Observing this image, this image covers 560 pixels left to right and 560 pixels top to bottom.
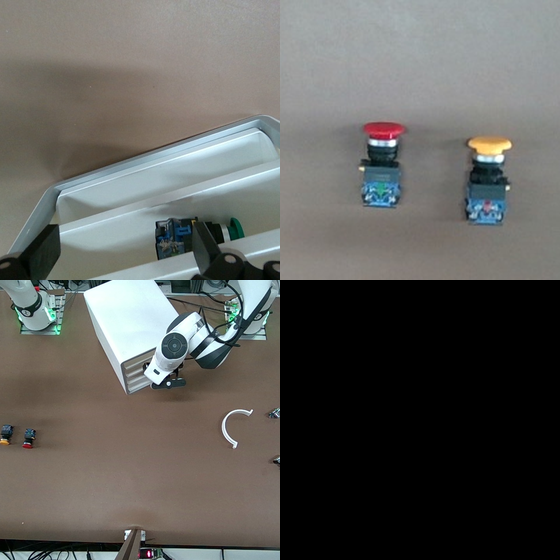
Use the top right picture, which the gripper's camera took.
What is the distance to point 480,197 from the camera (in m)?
0.50

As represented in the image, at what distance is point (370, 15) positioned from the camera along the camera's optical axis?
503mm

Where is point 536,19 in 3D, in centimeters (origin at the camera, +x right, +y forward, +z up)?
(10.3, 50.9, 10.8)

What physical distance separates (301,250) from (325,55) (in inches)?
7.92

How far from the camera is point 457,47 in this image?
51.0 centimetres

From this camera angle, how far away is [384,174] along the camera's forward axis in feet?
1.63

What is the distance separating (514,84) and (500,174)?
8.6 centimetres

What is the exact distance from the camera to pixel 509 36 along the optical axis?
1.674 ft

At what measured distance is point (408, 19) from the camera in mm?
505

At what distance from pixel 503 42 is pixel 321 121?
187 mm

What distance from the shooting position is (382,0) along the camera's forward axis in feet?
1.65

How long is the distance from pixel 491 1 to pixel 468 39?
0.04 m

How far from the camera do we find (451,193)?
531mm

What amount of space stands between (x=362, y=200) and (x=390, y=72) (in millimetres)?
129

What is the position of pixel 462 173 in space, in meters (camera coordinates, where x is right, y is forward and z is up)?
(0.041, 0.528, -0.034)

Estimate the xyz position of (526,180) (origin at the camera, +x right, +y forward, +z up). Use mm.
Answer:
(103, 531, -40)

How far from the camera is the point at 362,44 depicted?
0.51 m

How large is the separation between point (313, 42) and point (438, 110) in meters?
0.14
